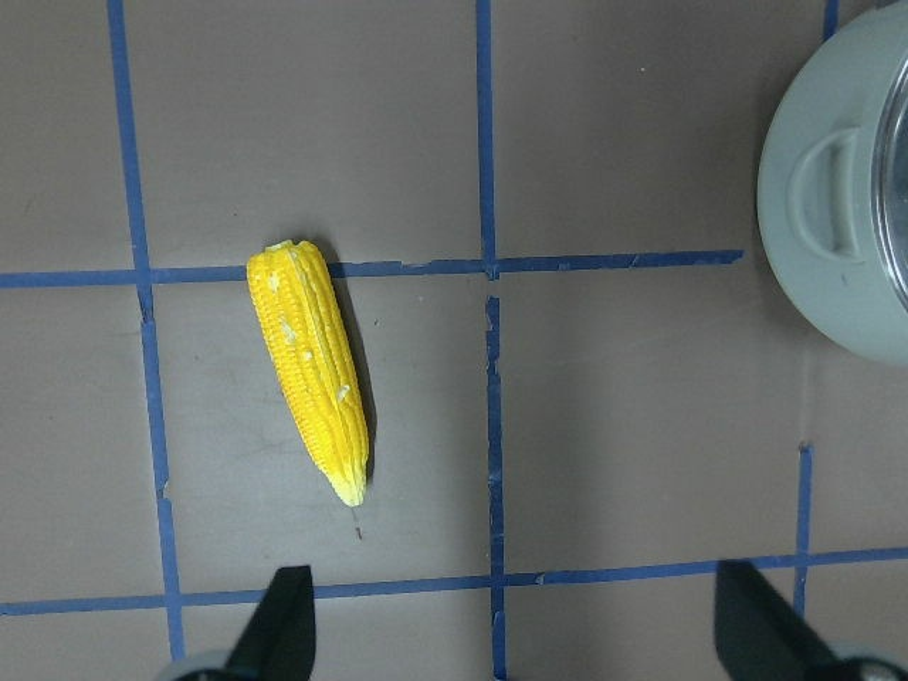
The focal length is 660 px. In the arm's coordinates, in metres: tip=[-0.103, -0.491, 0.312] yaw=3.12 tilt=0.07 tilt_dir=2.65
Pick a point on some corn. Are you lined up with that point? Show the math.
Corn: pixel (294, 301)
Where the gripper would land: (446, 361)
Gap right in the picture: about -0.097 m
Gap up in the picture: about 0.049 m
Picture right, in the arm's axes = (cos(yaw), sin(yaw)) = (cos(3.12), sin(3.12)) = (-1.000, 0.022)
Picture up, in the arm's axes = (-sin(yaw), cos(yaw)) = (-0.022, -1.000)
Move = gap right * picture right + gap up * picture up = -0.097 * (-1.000, 0.022) + 0.049 * (-0.022, -1.000) = (0.096, -0.051) m
New position = tip + move = (-0.103, -0.491) + (0.096, -0.051) = (-0.007, -0.542) m
Length of the move = sqrt(0.096^2 + (-0.051)^2) = 0.109 m
Lined up (within 0.02 m)? 0.109 >= 0.02, so no
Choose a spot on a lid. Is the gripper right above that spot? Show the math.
Lid: pixel (884, 159)
Where the gripper would land: (446, 361)
Gap right in the picture: about 0.222 m
Gap up in the picture: about 0.125 m
Picture right, in the arm's axes = (cos(yaw), sin(yaw)) = (cos(3.12), sin(3.12)) = (-1.000, 0.022)
Picture up, in the arm's axes = (-sin(yaw), cos(yaw)) = (-0.022, -1.000)
Move = gap right * picture right + gap up * picture up = 0.222 * (-1.000, 0.022) + 0.125 * (-0.022, -1.000) = (-0.225, -0.120) m
New position = tip + move = (-0.103, -0.491) + (-0.225, -0.120) = (-0.328, -0.611) m
Length of the move = sqrt((-0.225)^2 + (-0.120)^2) = 0.255 m
Lined up (within 0.02 m)? 0.255 >= 0.02, so no
